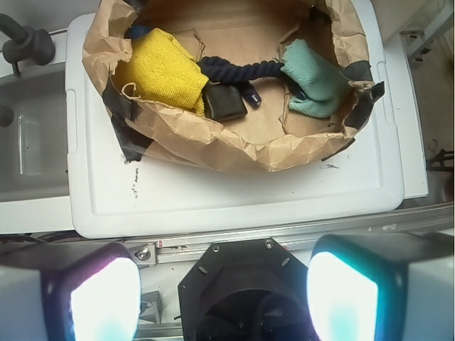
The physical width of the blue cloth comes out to 3.1 inches.
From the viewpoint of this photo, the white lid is 10.8 inches away.
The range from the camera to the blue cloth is 10.2 inches.
